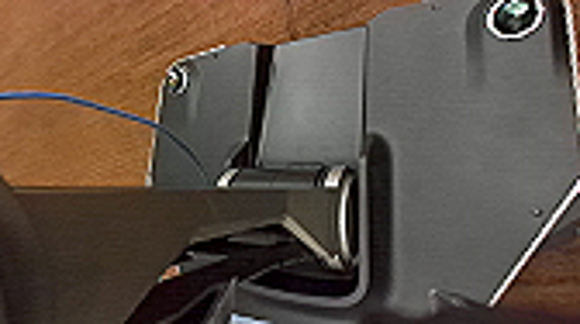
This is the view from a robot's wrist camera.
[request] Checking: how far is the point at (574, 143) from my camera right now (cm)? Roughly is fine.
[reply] 33 centimetres
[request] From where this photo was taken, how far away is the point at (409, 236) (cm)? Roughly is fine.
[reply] 38 centimetres
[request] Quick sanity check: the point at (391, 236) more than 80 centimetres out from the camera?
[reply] nope
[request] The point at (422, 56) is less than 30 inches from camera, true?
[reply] yep
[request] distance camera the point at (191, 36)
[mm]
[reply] 932 millimetres
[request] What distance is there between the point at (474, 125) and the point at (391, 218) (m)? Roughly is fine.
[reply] 0.15 metres
